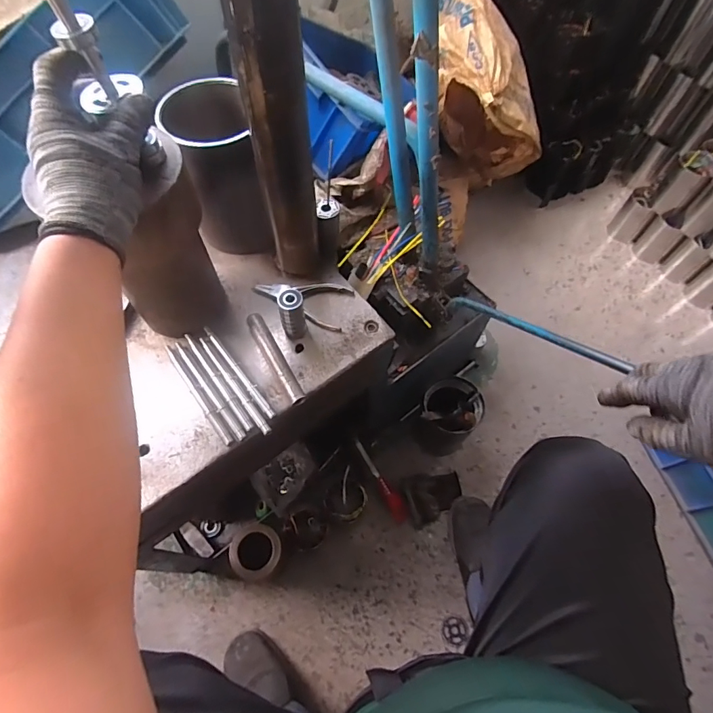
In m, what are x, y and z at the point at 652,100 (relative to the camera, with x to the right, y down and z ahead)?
(0.860, -0.743, 1.241)

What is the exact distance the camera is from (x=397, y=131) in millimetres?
563

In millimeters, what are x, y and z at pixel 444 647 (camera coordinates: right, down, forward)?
(161, 531, 779)

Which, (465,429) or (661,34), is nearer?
(465,429)

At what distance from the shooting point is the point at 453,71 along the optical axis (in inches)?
34.25

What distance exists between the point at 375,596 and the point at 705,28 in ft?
5.178

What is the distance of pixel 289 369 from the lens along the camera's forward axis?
0.544 meters

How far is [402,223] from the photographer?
0.675 meters

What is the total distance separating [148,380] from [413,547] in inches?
23.97

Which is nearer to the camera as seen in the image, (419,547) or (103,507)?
(103,507)

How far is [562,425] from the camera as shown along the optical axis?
98.3 cm

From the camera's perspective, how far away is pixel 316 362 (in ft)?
1.849

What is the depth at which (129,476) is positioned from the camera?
281mm

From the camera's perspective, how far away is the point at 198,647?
0.783 m

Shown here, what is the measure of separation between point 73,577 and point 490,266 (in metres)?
1.148

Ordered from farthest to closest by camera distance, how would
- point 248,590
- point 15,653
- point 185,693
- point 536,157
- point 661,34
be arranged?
point 661,34 > point 536,157 > point 248,590 > point 185,693 > point 15,653

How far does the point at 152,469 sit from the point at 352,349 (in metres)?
0.282

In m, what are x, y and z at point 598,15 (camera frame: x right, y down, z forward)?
(0.624, -0.881, 1.103)

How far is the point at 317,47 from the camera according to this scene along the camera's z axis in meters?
0.852

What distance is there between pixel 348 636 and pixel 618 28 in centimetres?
154.6

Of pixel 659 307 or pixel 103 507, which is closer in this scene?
pixel 103 507

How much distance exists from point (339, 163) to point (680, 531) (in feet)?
3.255

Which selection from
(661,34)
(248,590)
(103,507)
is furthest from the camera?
(661,34)
